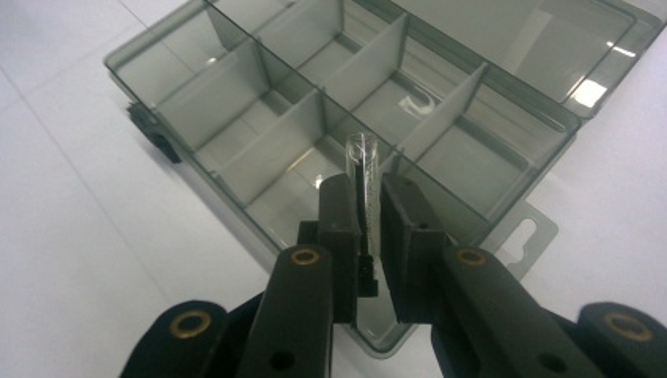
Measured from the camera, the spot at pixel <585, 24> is 8.3 inches away.
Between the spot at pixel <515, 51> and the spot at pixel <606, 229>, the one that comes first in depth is the spot at pixel <606, 229>.
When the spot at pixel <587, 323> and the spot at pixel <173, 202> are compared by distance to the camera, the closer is the spot at pixel <587, 323>.
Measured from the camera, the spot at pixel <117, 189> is 7.6 inches away.
